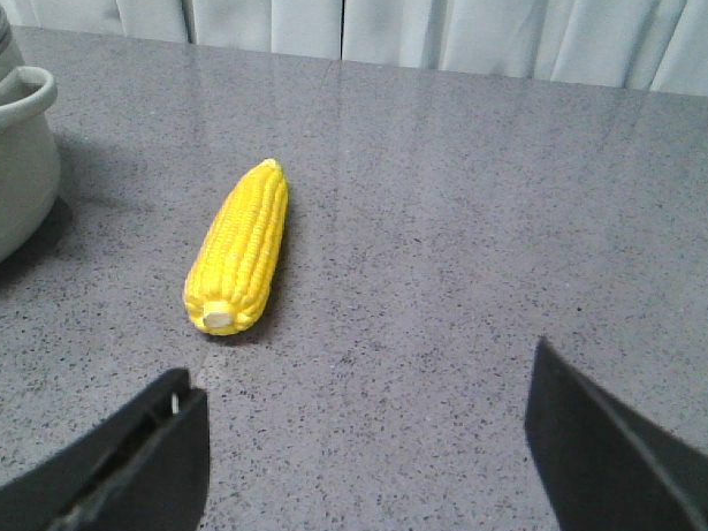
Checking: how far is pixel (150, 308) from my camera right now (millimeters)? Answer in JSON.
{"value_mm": 371}
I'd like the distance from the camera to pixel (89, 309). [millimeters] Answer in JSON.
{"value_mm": 367}
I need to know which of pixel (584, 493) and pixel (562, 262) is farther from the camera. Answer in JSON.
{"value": "pixel (562, 262)"}
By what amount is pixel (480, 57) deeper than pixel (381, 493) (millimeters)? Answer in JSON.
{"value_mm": 413}
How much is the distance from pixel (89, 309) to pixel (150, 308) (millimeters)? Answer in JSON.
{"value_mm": 37}
